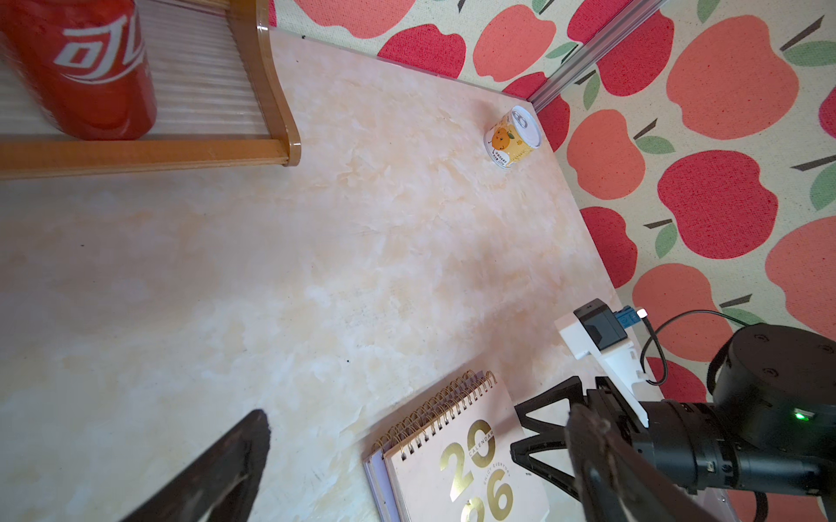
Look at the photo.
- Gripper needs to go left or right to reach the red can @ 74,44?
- Left
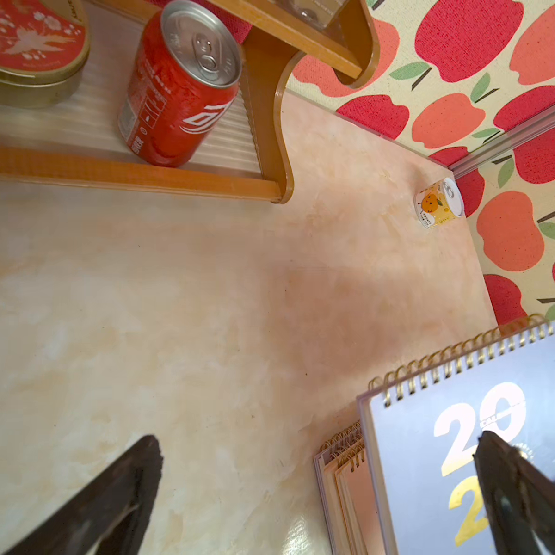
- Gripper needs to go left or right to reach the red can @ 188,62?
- Left
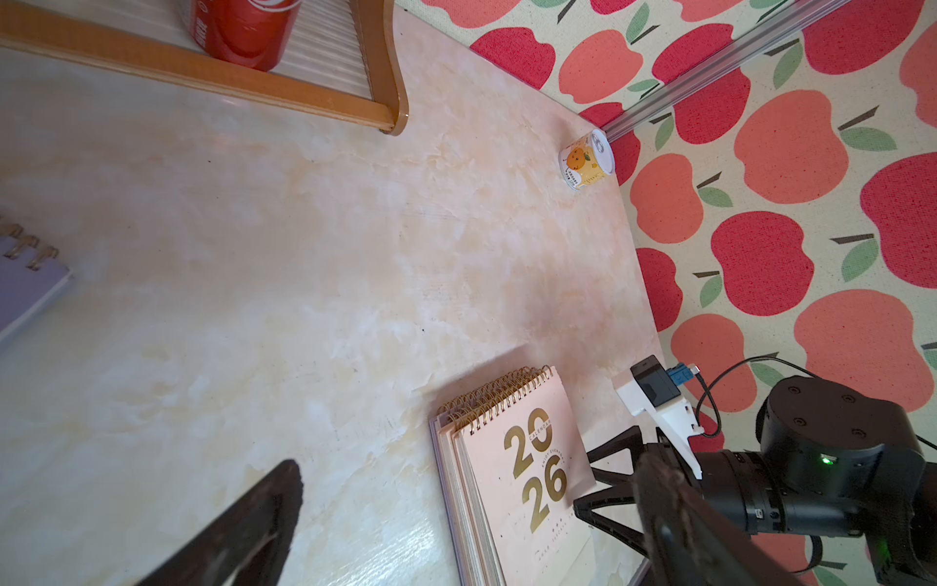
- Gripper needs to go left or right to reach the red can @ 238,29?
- Left
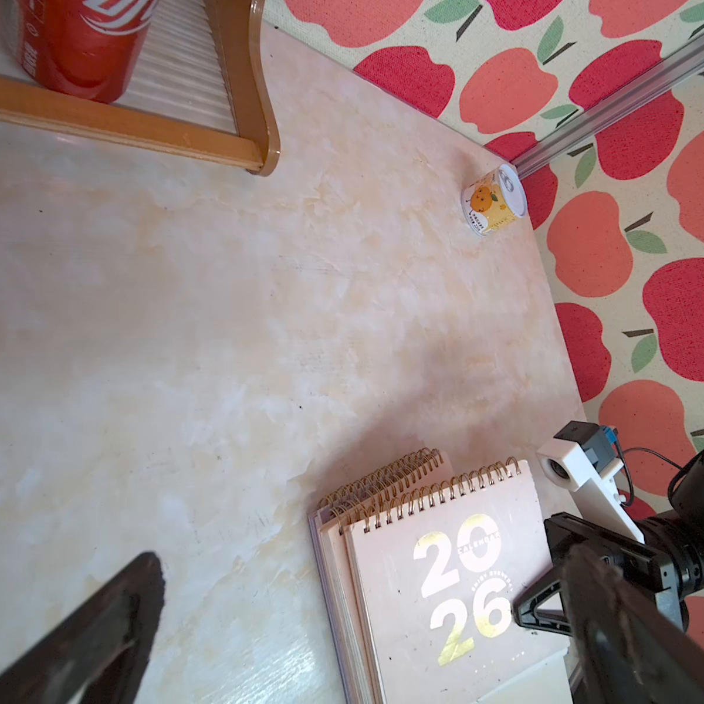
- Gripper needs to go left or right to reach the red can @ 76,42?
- Left
